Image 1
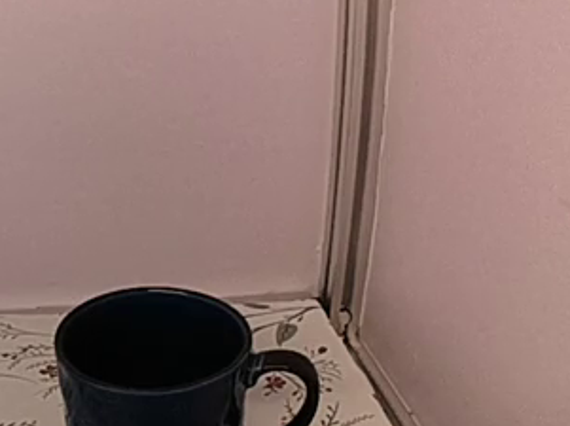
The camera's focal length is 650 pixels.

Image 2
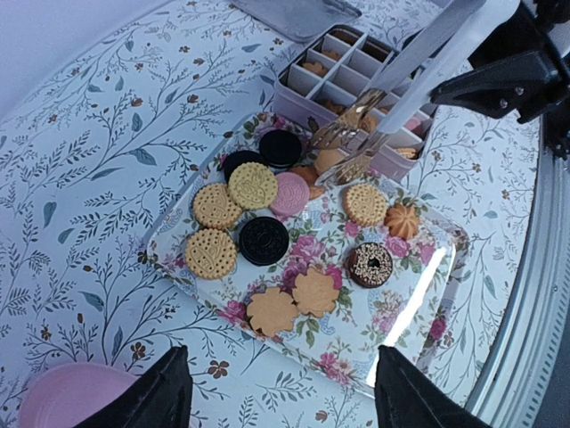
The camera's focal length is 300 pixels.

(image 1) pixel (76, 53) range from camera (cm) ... 43.5
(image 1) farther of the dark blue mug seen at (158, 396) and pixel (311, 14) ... pixel (311, 14)
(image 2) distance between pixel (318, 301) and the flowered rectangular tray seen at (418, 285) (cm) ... 11.6
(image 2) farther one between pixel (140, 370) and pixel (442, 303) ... pixel (442, 303)
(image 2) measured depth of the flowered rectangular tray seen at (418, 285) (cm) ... 29.2
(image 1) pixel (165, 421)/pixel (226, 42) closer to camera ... pixel (165, 421)
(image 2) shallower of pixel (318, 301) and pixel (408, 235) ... pixel (318, 301)
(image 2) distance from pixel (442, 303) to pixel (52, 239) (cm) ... 42.5
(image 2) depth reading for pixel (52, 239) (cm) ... 26.1
